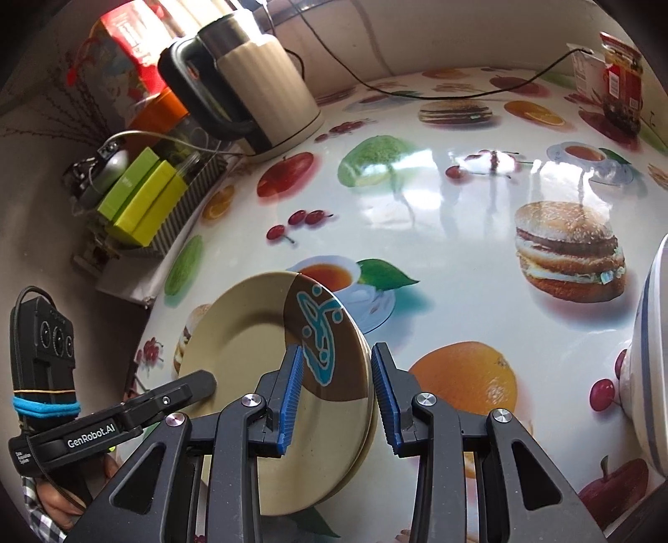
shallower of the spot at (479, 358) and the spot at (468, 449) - The spot at (468, 449).
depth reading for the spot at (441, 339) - 13 cm.
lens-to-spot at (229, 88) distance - 24 cm.
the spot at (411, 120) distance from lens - 25 cm.
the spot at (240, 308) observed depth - 16 cm.
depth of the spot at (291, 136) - 32 cm.
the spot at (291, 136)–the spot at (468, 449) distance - 38 cm.
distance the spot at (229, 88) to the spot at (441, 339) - 36 cm.
